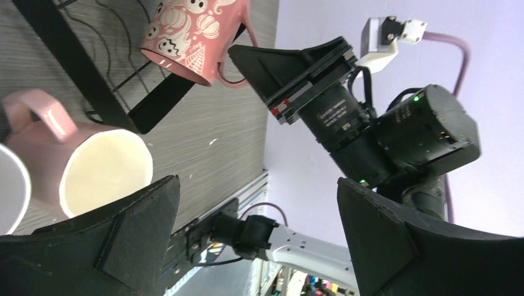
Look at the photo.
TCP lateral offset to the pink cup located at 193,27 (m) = 0.066 to the left
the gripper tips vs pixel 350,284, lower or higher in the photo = higher
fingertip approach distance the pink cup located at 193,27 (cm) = 18.2
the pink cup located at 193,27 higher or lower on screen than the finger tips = higher
